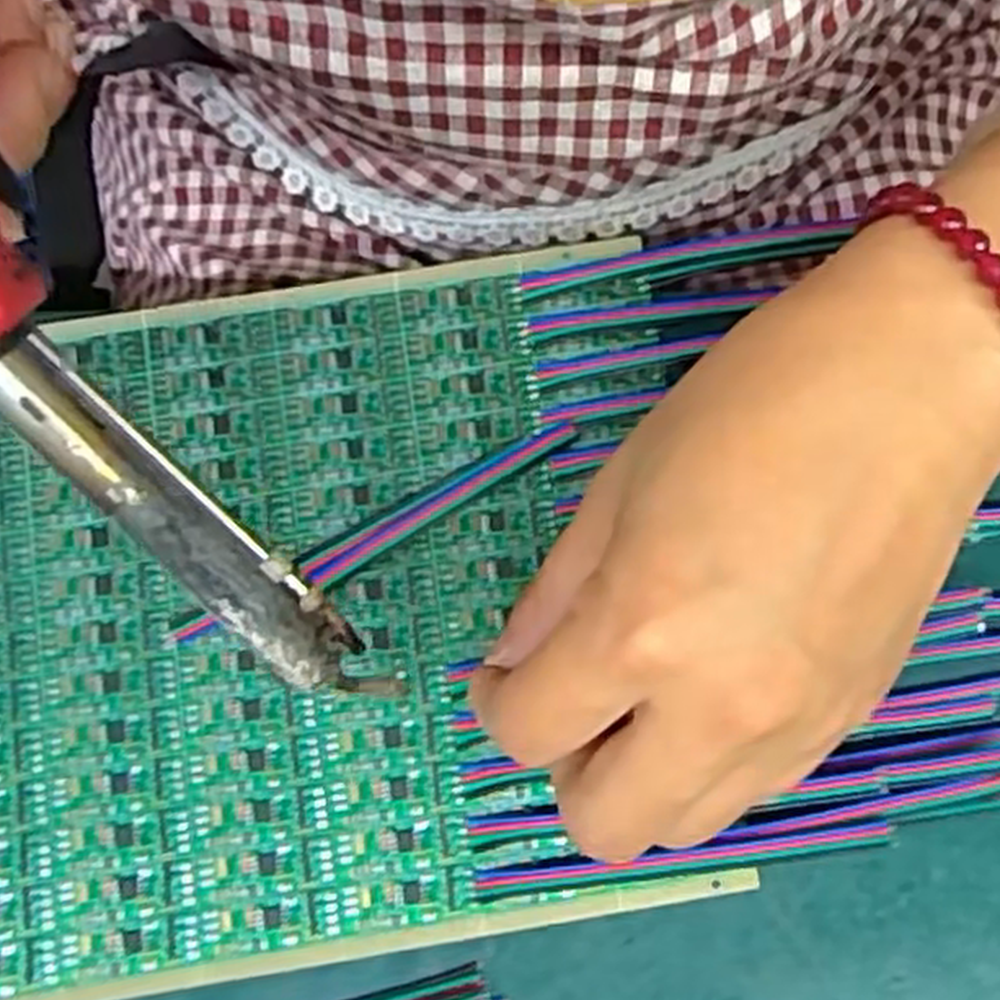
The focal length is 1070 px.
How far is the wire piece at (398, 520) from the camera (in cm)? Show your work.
Edge pixels: (186, 641), (576, 432)
Physical span ≈ 10.9 cm
Apparent span = √((576 − 186)² + (641 − 432)²) = 442 px
Distance = focal length × physical span / apparent span = 1070 × 10.9 / 442 = 26.4 cm
